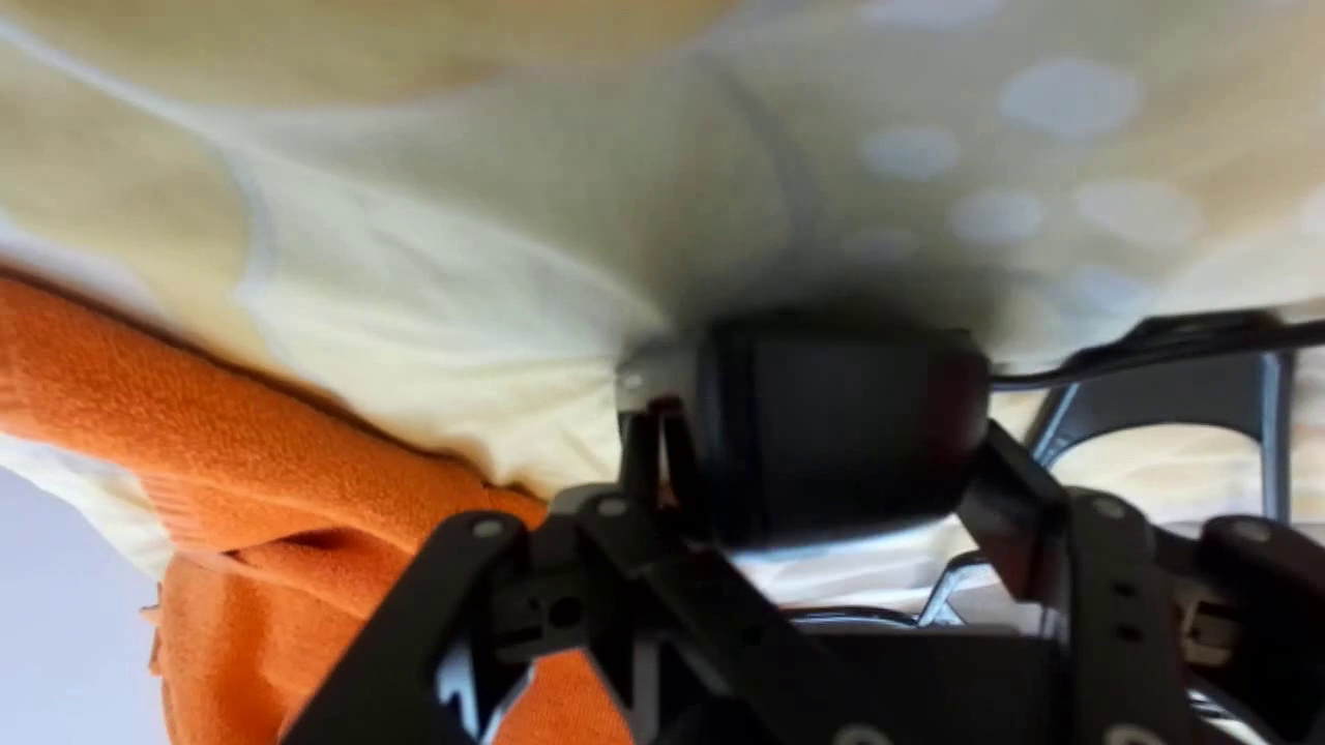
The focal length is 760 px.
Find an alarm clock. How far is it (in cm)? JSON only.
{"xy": [849, 424], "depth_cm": 13.1}
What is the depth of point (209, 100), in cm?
10.5
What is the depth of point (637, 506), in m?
0.120
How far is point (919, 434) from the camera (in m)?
0.136
